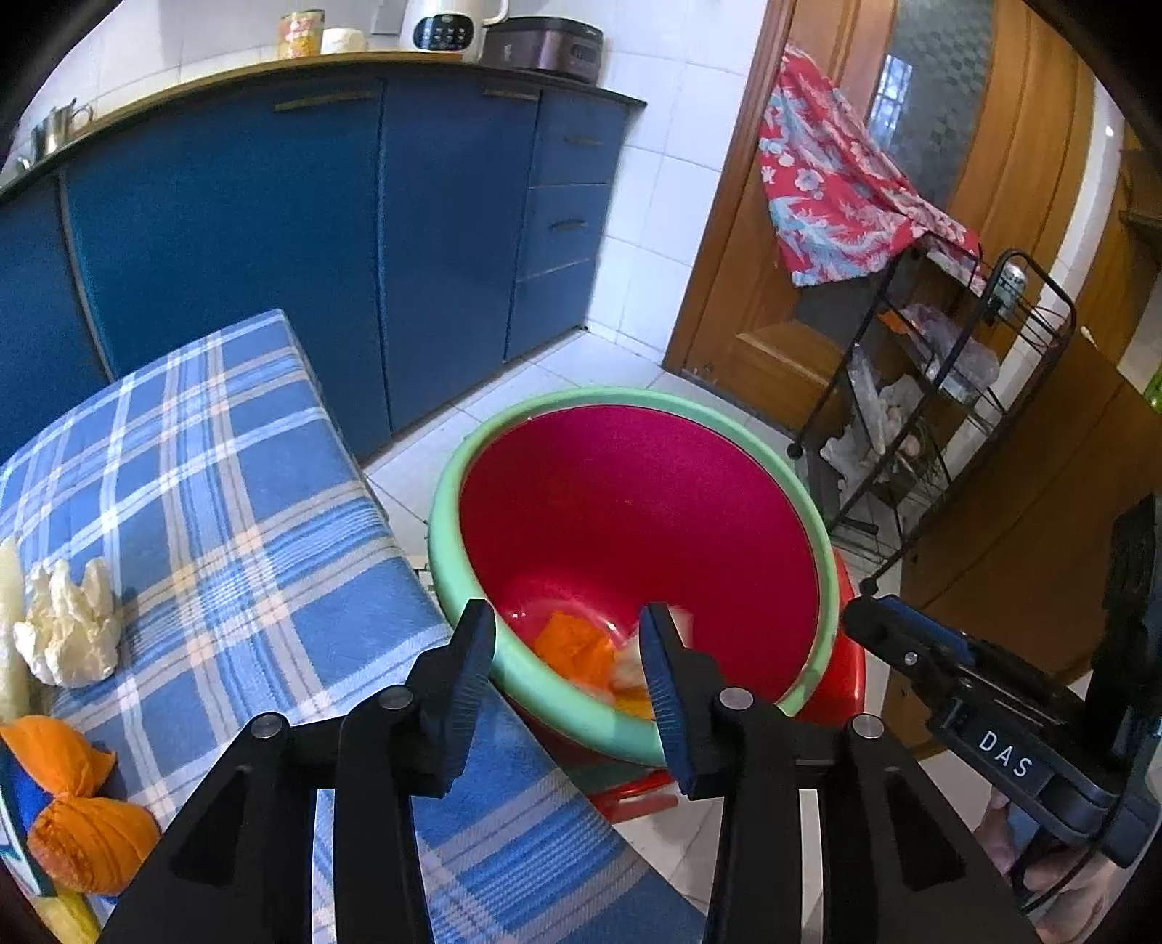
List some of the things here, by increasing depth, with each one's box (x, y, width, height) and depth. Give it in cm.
- red plastic stool: [588, 552, 278, 271]; 23.8 cm
- orange crumpled item: [532, 611, 122, 109]; 39.9 cm
- blue cabinet: [381, 75, 158, 353]; 58.8 cm
- red floral cloth: [759, 45, 221, 241]; 69.6 cm

